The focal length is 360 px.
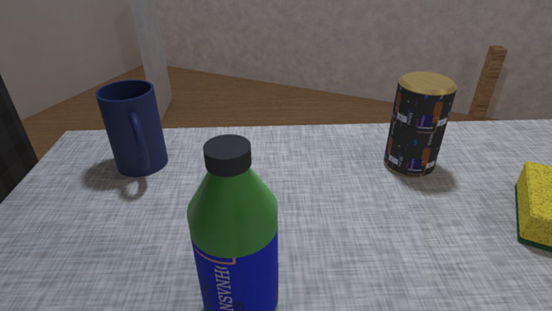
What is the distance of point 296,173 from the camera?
1.583ft

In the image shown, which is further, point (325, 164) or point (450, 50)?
point (450, 50)

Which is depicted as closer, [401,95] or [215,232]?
[215,232]

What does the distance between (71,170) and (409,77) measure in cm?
45.8

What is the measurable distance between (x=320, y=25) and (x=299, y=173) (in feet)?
8.152

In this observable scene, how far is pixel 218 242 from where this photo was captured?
0.757ft

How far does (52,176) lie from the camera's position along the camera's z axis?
48.1cm

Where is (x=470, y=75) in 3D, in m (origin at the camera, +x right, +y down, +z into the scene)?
(1.335, -0.548, 2.495)

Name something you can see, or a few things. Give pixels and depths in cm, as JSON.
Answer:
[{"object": "bottle", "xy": [234, 231], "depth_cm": 22.9}, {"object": "can", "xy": [418, 123], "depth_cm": 42.8}, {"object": "mug", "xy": [122, 130], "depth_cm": 43.9}]

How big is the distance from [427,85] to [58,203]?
0.456 m

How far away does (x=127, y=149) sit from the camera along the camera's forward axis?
45.4 cm

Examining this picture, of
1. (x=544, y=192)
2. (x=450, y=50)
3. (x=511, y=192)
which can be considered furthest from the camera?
(x=450, y=50)

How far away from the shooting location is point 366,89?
2842 mm

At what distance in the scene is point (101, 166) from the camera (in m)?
0.500

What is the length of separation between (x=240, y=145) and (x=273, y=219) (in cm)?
5.6

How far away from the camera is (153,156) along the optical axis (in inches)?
18.66

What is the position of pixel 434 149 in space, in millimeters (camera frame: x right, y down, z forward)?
(195, -8, 449)

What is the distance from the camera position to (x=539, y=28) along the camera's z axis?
220.6 cm
